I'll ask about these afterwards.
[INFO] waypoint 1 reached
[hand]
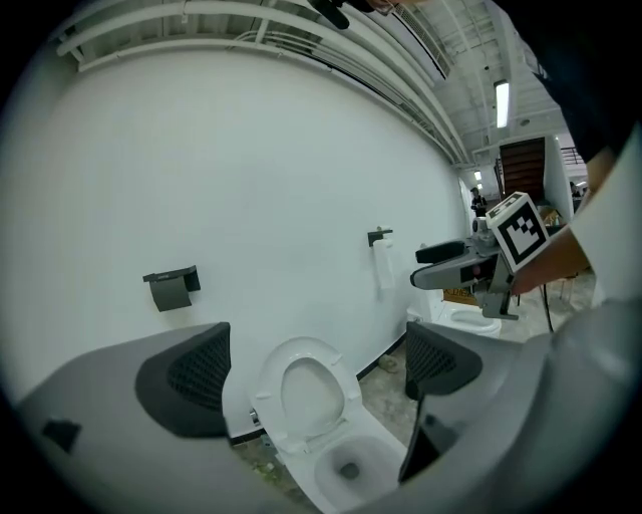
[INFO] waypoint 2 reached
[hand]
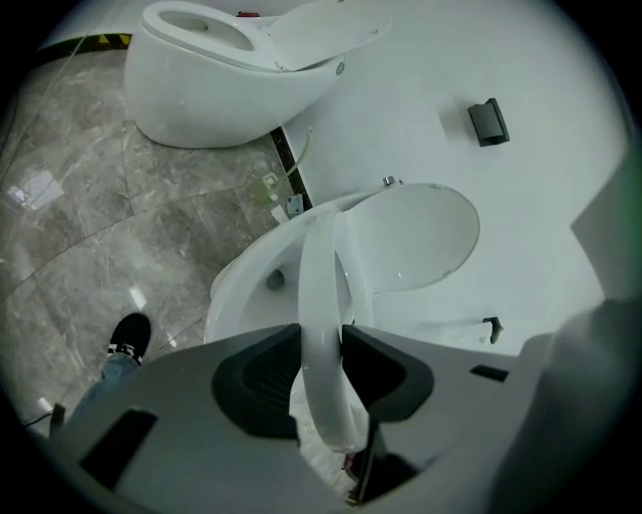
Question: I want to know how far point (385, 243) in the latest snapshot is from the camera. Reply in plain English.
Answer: The depth is 475 mm.

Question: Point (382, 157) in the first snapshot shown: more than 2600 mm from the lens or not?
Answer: No.

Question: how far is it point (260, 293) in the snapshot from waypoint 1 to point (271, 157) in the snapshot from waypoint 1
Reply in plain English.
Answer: Around 644 mm.

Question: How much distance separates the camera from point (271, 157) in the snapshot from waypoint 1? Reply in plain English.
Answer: 649 mm from the camera.

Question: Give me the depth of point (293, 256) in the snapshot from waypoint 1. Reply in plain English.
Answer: I'd say 714 mm.

